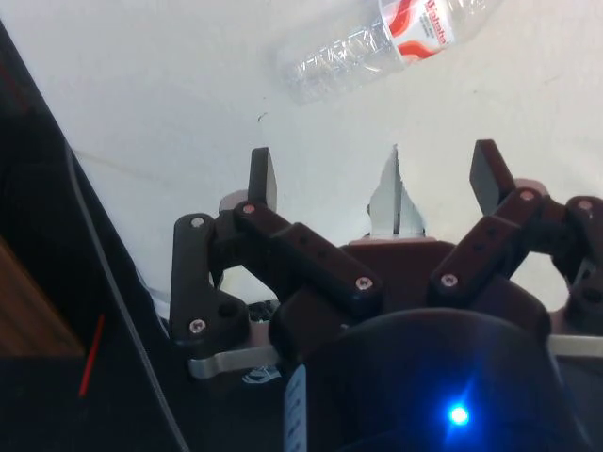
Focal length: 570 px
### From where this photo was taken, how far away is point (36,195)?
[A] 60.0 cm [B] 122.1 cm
B

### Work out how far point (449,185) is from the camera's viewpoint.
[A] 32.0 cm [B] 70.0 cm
B

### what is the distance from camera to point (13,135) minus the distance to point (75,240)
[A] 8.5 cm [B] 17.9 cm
B

